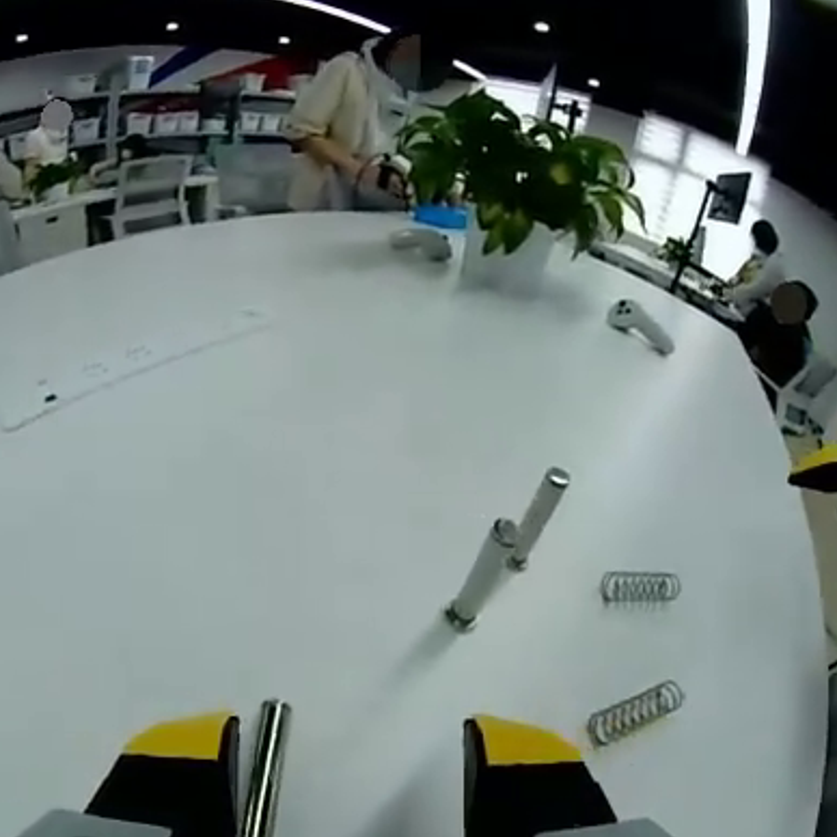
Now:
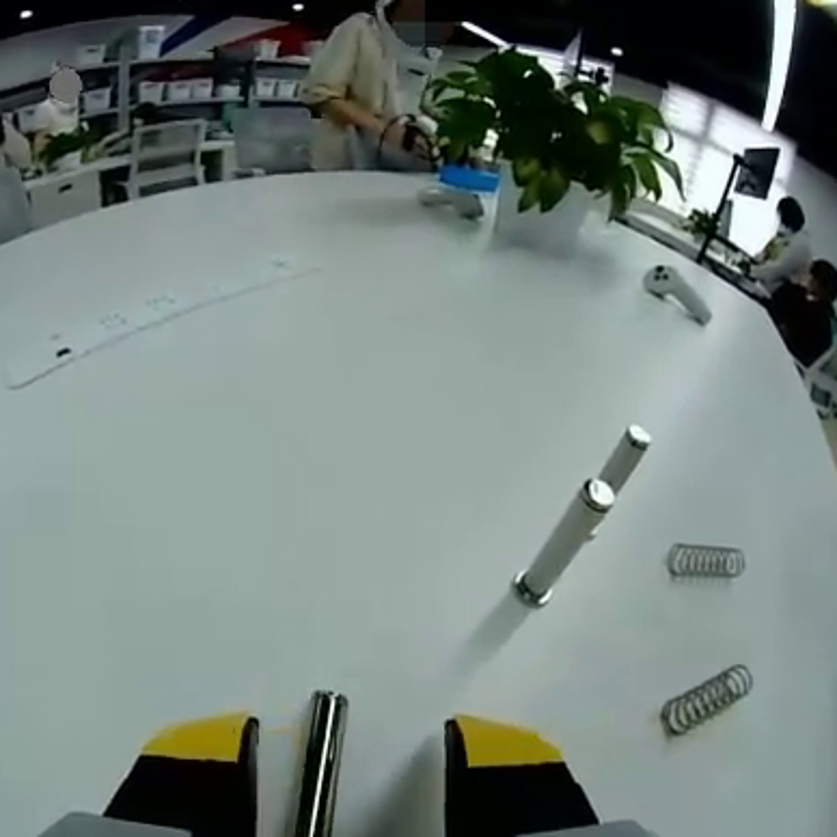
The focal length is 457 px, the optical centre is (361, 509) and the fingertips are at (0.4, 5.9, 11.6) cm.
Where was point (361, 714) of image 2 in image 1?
[303, 722]
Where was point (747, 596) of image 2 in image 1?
[685, 617]
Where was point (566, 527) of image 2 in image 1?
[486, 560]
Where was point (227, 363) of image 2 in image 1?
[200, 413]
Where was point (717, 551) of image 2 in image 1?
[651, 576]
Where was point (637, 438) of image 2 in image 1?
[556, 480]
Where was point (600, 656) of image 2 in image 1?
[527, 674]
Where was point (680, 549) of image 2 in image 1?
[613, 576]
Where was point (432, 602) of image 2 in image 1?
[372, 627]
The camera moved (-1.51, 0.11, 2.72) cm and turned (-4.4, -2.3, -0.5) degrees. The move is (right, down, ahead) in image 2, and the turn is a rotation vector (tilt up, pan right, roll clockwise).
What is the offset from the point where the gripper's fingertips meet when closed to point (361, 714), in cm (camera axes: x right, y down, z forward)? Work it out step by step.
Same point in image 1: (303, 722)
Lens distortion: too large to triangulate
Estimated depth: about 13.6 cm
Right of the camera: about 0.0 cm
Down from the camera: about 6.6 cm
From the fingertips = (right, down, depth) - fingertips = (0.0, 6.6, 13.6) - (0.4, 5.9, 11.6) = (-0.4, 0.7, 2.0) cm
Would closing now pinch that exact spot? no
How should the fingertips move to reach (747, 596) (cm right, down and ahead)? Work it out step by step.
Same point in image 1: (685, 617)
Lens distortion: too large to triangulate
Estimated depth: about 18.1 cm
Right of the camera: about 21.3 cm
Down from the camera: about 4.8 cm
From the fingertips = (right, down, depth) - fingertips = (21.3, 4.8, 18.1) - (0.4, 5.9, 11.6) = (20.9, -1.1, 6.5) cm
Would closing now pinch that exact spot? no
